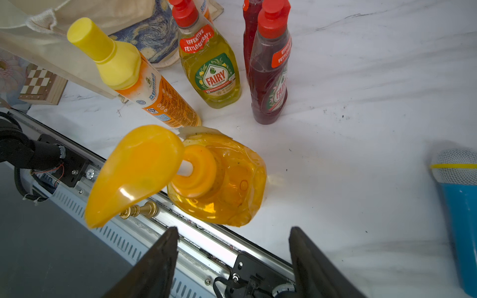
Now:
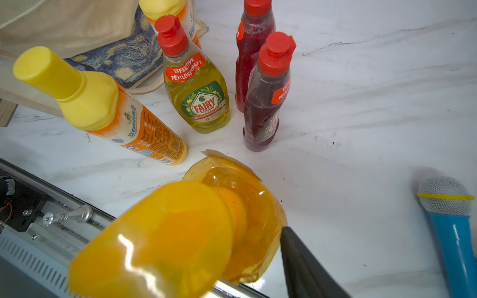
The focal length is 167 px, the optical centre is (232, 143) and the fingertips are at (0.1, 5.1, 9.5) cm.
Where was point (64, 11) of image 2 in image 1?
out of view
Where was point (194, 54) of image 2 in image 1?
[204, 26]
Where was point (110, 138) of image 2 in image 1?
[135, 99]
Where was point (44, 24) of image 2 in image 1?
[87, 6]
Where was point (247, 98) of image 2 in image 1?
[250, 65]
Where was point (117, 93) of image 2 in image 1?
[140, 60]
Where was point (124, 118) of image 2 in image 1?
[145, 81]
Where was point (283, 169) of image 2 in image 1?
[290, 141]
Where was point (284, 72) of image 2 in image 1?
[281, 34]
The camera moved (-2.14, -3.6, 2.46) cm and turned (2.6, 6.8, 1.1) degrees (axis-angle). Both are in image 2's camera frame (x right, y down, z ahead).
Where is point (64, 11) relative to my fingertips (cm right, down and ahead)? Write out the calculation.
Match in image 1: out of view, so can't triangulate
Depth: about 16.2 cm
Right of the camera: about -16.4 cm
Down from the camera: about -11.9 cm
Offset = (right, down, depth) - fingertips = (-16.4, -11.9, 16.2) - (0.1, 5.1, 9.5) = (-16.5, -17.0, 6.7) cm
Would the fingertips close on that exact spot? no
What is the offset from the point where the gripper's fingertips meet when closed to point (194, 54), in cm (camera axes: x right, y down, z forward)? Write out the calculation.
Match in image 1: (204, 26)
Lens distortion: small, but non-square pixels can throw off triangulation
Depth: about 19.4 cm
Right of the camera: about -4.4 cm
Down from the camera: about -9.6 cm
Offset = (right, down, depth) - fingertips = (-4.4, -9.6, 19.4) - (0.1, 5.1, 9.5) = (-4.5, -14.7, 9.9) cm
Would the fingertips close on that exact spot? no
